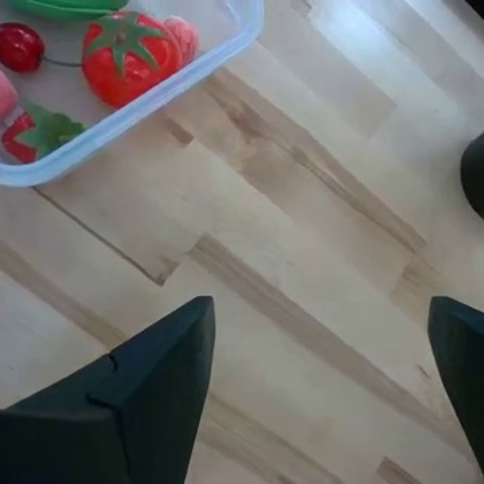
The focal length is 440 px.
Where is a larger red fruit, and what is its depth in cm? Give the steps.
Location: (131, 51)
Edges: (86, 78), (165, 28)
Apparent size = sqrt((165 - 86)^2 + (78 - 28)^2) = 93 px
True size ≈ 5.0 cm
Distance from the camera = focal length * true size / apparent size = 440 * 5.0 / 93 = 23.7 cm
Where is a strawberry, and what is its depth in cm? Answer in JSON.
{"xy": [42, 129], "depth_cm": 21.9}
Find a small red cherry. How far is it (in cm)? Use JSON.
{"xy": [15, 39], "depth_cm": 23.4}
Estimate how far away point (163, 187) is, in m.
0.269
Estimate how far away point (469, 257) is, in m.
0.343
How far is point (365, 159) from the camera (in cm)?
32.4
